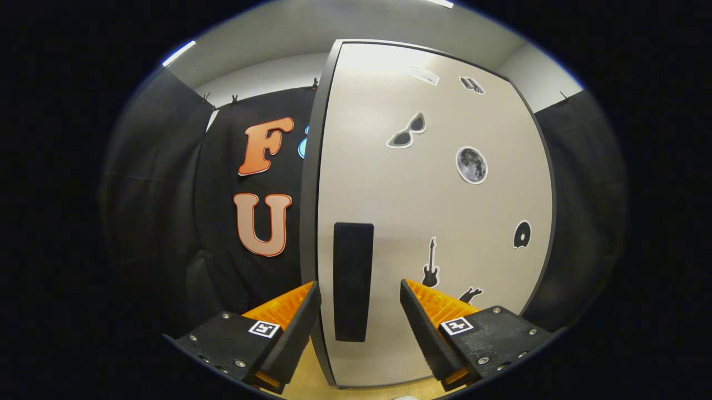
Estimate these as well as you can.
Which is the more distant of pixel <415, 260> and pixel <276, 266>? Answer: pixel <276, 266>
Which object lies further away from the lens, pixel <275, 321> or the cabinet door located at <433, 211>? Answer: the cabinet door located at <433, 211>
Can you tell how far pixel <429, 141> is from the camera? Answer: 173 millimetres
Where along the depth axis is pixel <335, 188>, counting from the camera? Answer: 169 millimetres
